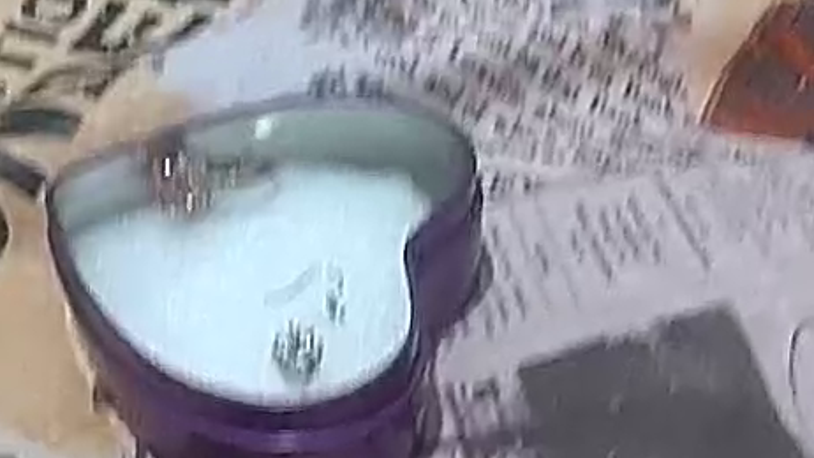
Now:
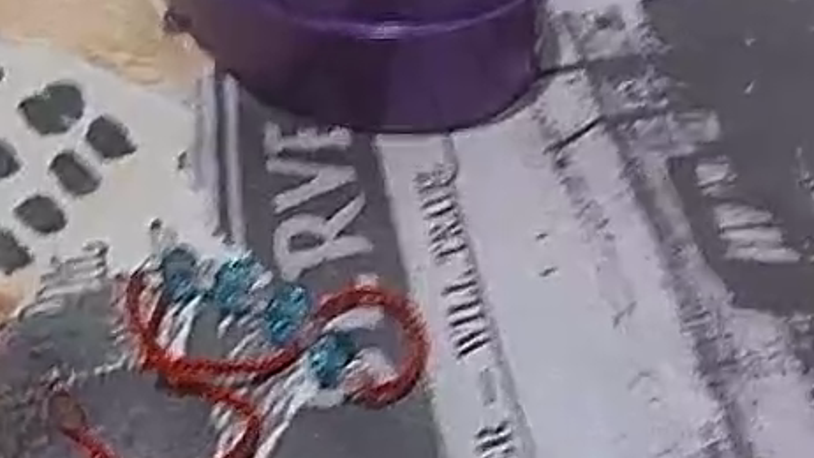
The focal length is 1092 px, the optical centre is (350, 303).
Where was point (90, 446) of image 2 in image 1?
out of view
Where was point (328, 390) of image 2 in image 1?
out of view
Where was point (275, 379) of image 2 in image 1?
out of view
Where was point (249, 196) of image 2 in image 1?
out of view
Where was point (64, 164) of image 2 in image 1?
out of view
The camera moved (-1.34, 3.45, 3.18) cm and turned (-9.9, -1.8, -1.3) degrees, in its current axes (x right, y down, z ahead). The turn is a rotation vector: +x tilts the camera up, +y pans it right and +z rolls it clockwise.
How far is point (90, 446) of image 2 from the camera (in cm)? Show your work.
Match in image 1: out of view, so can't triangulate
Depth by eye: about 15.4 cm
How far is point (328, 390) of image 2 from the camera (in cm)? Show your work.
Match in image 1: out of view, so can't triangulate
Depth by eye: about 15.6 cm
